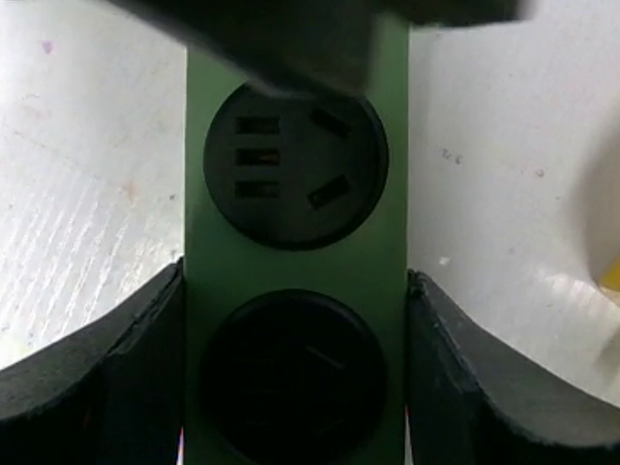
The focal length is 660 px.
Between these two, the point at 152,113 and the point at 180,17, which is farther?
the point at 152,113

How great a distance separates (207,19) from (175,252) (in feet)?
0.39

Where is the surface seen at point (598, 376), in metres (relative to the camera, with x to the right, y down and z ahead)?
(0.070, 0.035, 0.159)

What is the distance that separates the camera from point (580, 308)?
6.25 inches

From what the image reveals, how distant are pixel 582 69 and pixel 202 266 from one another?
0.336 ft

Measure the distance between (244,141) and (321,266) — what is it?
0.03 m

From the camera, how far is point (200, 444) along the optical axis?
0.439 feet

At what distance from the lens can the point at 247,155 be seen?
130mm

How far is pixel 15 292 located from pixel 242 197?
0.07 metres

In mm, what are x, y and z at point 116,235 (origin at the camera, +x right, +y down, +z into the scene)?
(-48, 1, 163)

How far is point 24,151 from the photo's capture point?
0.16 m

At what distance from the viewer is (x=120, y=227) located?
16.3 centimetres

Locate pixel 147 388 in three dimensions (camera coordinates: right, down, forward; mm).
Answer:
(-25, 24, 101)

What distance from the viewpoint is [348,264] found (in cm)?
13.1

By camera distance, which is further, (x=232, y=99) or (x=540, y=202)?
(x=540, y=202)

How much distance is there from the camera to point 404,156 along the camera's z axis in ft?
0.43

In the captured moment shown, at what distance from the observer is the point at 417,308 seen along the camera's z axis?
4.70 inches

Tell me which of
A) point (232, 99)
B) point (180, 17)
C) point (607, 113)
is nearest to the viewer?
point (180, 17)

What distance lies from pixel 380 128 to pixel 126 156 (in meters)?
0.07

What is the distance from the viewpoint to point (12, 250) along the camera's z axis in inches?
6.48

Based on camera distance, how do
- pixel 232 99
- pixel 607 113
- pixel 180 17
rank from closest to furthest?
pixel 180 17
pixel 232 99
pixel 607 113

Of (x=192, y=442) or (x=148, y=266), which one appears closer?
(x=192, y=442)

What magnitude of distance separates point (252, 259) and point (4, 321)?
74 millimetres
